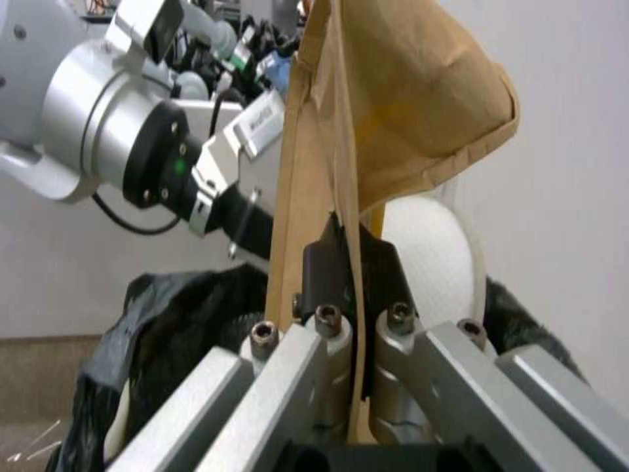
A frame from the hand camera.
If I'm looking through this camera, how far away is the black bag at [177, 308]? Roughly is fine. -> 20 centimeters
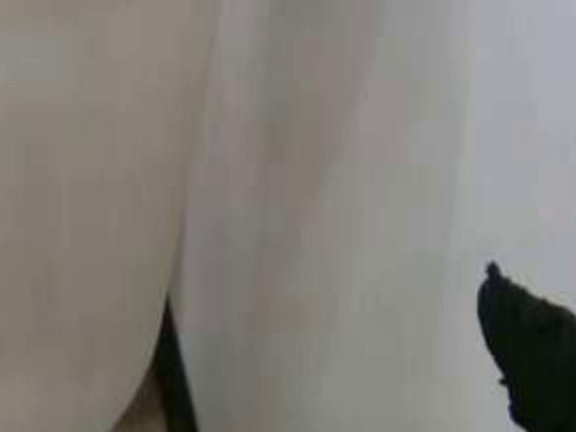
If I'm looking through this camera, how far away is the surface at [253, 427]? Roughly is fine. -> 34 centimeters
